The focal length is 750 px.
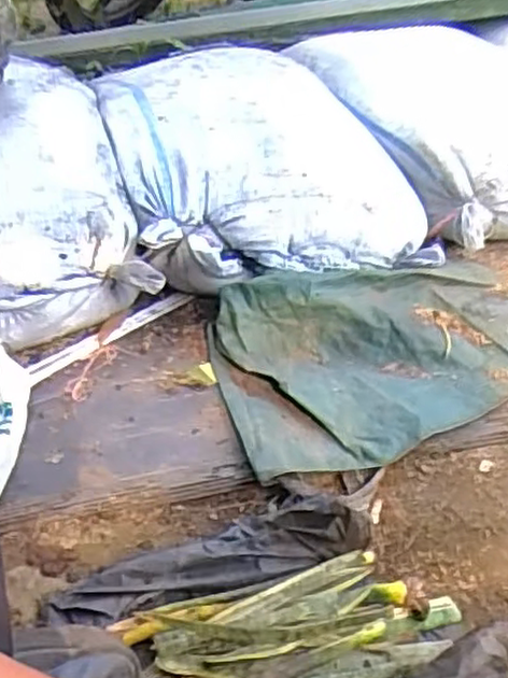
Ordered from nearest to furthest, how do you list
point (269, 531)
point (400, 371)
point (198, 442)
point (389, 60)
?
1. point (269, 531)
2. point (198, 442)
3. point (400, 371)
4. point (389, 60)

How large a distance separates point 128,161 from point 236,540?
629 millimetres

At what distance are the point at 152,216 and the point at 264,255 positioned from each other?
0.545ft

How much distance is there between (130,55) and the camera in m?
1.560

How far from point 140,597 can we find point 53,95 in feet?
2.718

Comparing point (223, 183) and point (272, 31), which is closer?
point (223, 183)

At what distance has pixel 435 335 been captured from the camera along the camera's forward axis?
964mm

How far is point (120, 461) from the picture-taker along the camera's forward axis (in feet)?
2.663

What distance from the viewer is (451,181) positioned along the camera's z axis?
44.53 inches

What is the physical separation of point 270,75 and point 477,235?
46.0cm

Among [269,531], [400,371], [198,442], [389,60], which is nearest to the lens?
[269,531]

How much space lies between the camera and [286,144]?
1139mm

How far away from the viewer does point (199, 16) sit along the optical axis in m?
1.664

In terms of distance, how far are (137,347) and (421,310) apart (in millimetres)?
375

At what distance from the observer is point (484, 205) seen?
1132 millimetres

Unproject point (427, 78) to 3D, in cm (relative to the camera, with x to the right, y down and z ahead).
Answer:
(32.2, -48.2, 142.0)

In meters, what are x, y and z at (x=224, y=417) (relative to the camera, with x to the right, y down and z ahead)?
(-0.034, 0.091, 0.858)

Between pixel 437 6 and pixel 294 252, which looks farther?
pixel 437 6

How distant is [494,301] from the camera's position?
103.1 cm

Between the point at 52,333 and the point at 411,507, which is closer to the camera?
the point at 411,507

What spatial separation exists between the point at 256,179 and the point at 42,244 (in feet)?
1.039

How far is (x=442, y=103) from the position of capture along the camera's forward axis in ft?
4.556

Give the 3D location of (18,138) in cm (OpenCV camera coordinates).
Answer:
(-32.9, -27.9, 106.7)
